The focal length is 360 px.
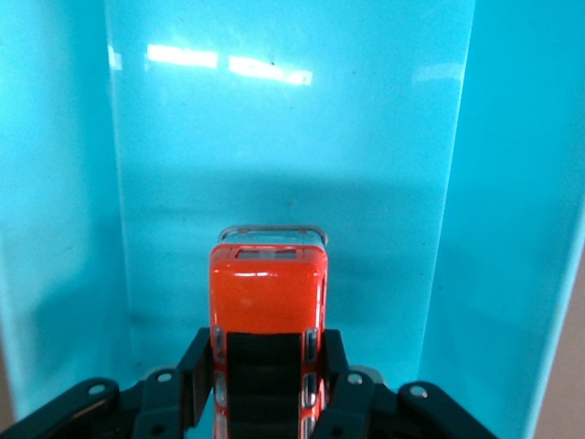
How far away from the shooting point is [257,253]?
0.451 ft

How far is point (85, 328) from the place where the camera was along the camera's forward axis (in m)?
0.196

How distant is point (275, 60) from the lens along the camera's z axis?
0.212 meters

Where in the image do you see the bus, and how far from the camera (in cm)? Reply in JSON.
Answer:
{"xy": [268, 293], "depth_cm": 13.2}

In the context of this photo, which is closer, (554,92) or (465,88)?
(554,92)

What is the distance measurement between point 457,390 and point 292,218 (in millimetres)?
152

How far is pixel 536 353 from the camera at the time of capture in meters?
0.169

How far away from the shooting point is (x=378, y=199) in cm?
24.0

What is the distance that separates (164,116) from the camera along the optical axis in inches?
8.41

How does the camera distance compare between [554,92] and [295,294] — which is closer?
[295,294]

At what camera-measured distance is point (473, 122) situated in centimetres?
21.4

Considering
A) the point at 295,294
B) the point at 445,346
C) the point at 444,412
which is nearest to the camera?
the point at 444,412

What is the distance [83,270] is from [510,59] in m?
0.258

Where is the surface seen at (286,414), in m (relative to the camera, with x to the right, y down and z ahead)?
(-0.003, 0.076, 0.137)

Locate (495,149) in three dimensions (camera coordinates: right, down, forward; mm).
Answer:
(113, -40, 197)

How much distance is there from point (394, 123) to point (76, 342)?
22.6cm

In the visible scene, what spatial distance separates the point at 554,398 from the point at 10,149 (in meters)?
0.414

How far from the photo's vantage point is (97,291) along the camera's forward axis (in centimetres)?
20.5
